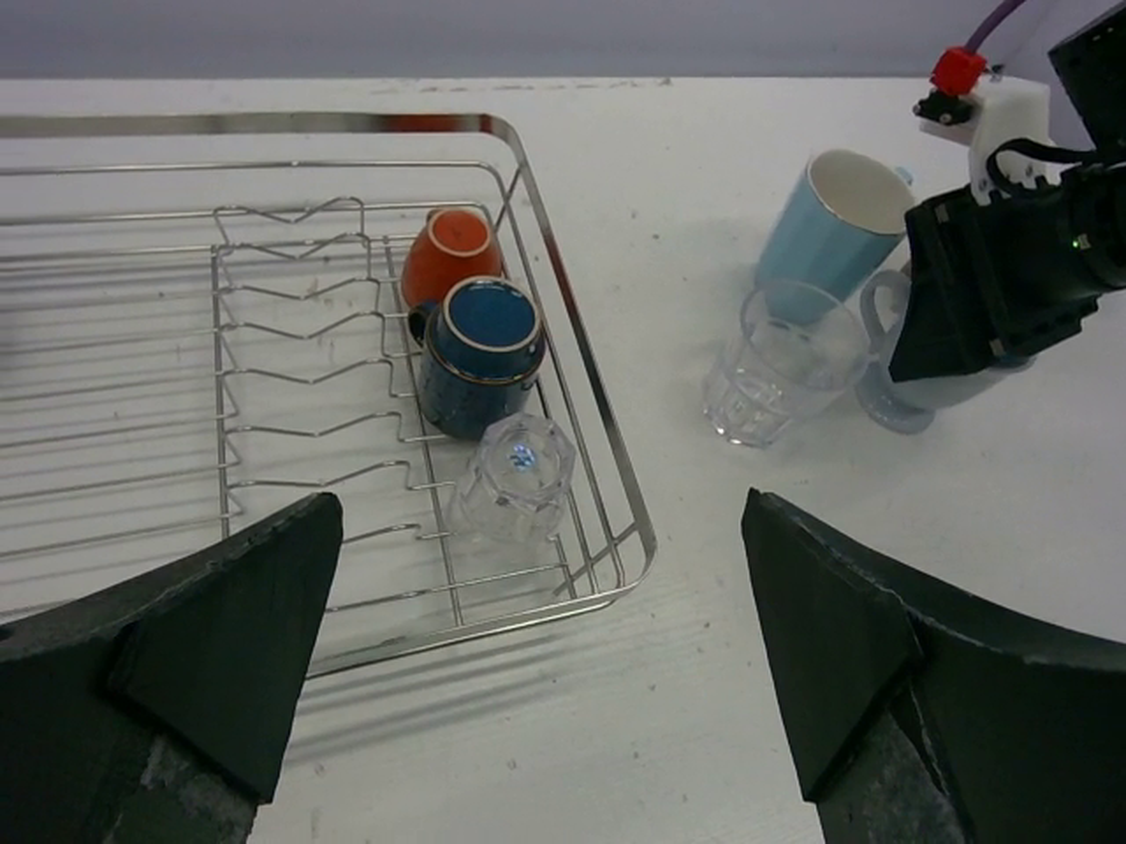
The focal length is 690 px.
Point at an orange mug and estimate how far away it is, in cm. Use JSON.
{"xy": [454, 250], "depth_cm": 39.9}
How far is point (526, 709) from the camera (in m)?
0.36
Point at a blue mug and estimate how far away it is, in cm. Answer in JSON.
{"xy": [841, 224], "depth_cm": 43.8}
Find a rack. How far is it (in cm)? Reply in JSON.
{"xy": [208, 356], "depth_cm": 42.3}
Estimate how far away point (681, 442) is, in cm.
45.9
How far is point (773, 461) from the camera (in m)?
0.47
